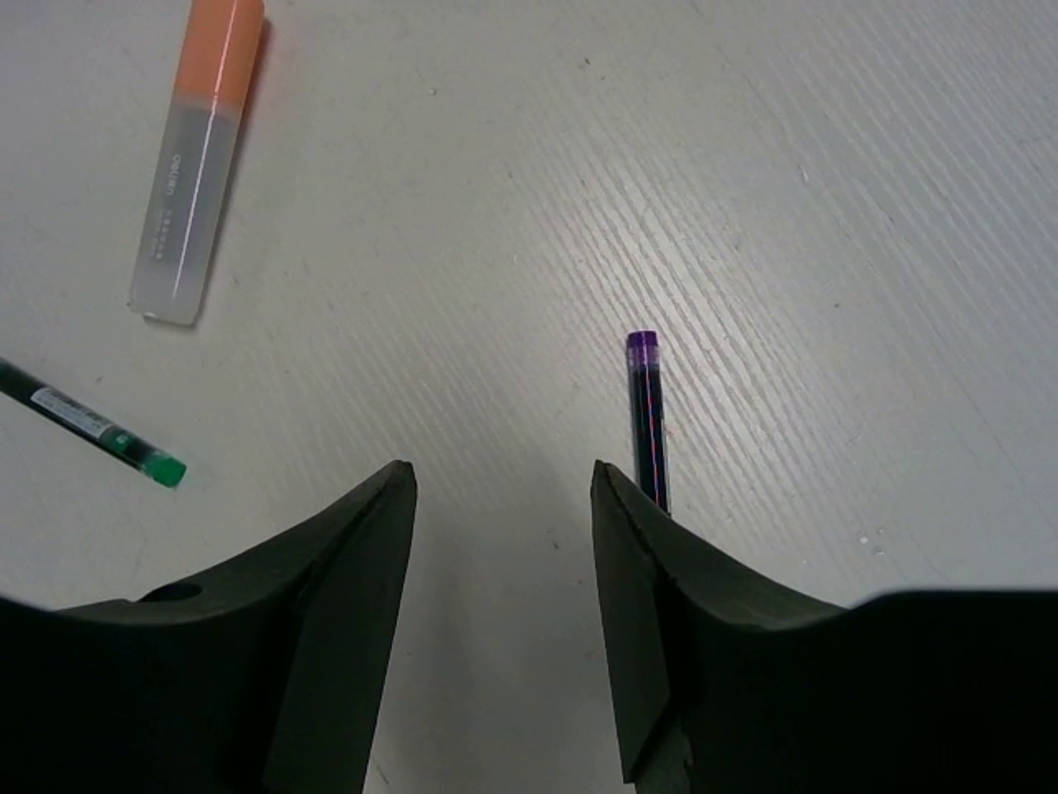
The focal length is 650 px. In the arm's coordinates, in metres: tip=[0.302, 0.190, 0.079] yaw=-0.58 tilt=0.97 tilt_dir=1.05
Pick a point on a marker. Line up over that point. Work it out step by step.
Marker: at (20, 384)
Spot straight below the gripper: (528, 473)
Error right in the image ≈ -0.183 m
Error up in the image ≈ 0.029 m
Image right, in the arm's axes = (cos(yaw), sin(yaw)) = (cos(-0.58), sin(-0.58)) = (0.836, -0.548)
Image up, in the arm's axes = (-sin(yaw), cos(yaw)) = (0.548, 0.836)
Move = error right × image right + error up × image up = -0.183 × (0.836, -0.548) + 0.029 × (0.548, 0.836) = (-0.137, 0.125) m
Target = tip + move = (0.302, 0.190) + (-0.137, 0.125) = (0.165, 0.315) m
Length of the move = √((-0.137)² + 0.125²) = 0.185 m
Lined up before the move (within 0.02 m)? 0.185 ≥ 0.02, so no
